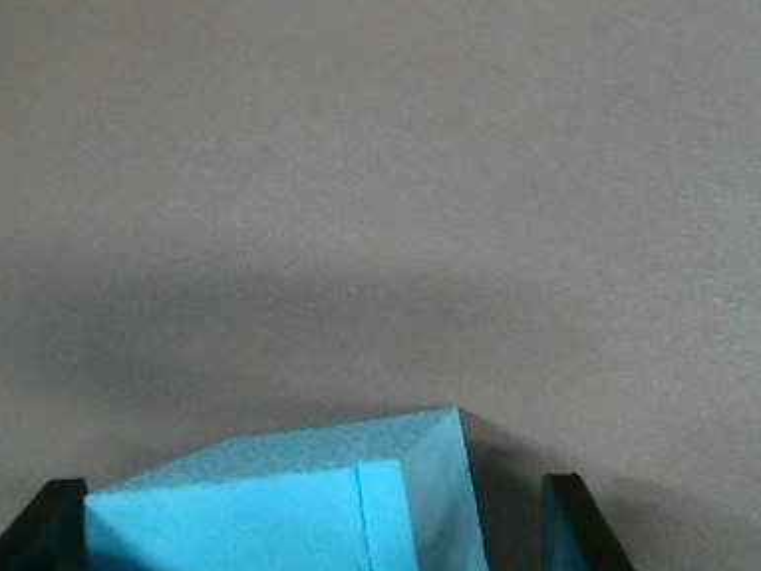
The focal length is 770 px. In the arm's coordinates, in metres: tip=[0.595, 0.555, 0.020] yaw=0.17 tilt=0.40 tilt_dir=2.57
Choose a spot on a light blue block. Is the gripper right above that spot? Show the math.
Light blue block: pixel (304, 554)
Where the gripper would land: (317, 488)
Gap right in the image ≈ 0.013 m
Gap up in the image ≈ -0.001 m
Image right, in the arm's axes = (cos(yaw), sin(yaw)) = (cos(0.17), sin(0.17)) = (0.986, 0.169)
Image up, in the arm's axes = (-sin(yaw), cos(yaw)) = (-0.169, 0.986)
Move = gap right × image right + gap up × image up = 0.013 × (0.986, 0.169) + (-0.001) × (-0.169, 0.986) = (0.013, 0.001) m
Goal = tip + move = (0.595, 0.555) + (0.013, 0.001) = (0.608, 0.556) m
Length of the move = √(0.013² + 0.001²) = 0.013 m
Lined up (within 0.02 m)? 0.013 < 0.02, so yes
